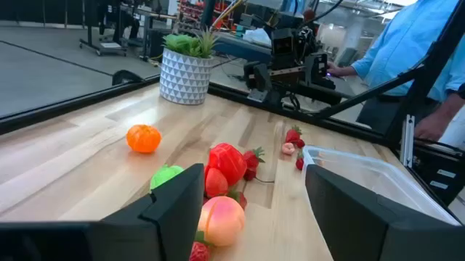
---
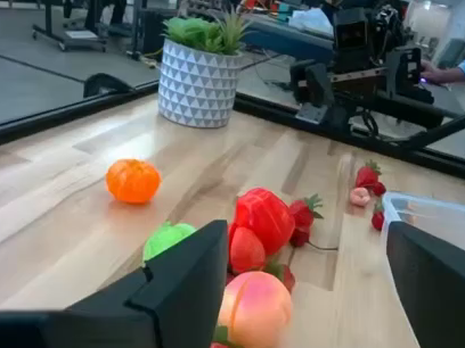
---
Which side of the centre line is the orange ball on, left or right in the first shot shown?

Left

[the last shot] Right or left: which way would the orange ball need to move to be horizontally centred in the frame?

Right

